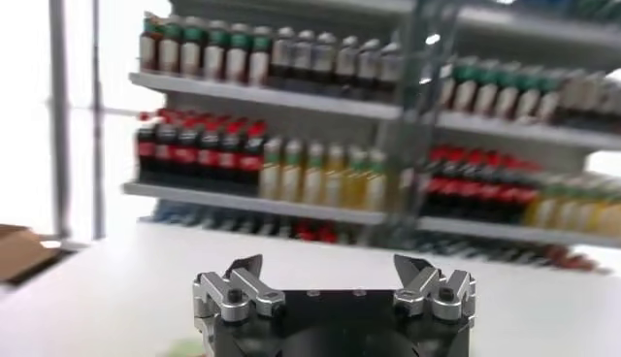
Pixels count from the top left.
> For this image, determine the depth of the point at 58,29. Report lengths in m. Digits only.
1.62
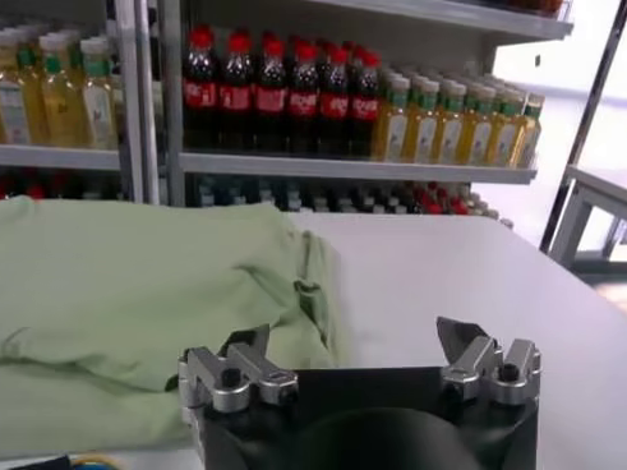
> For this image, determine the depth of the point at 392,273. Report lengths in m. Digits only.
0.39
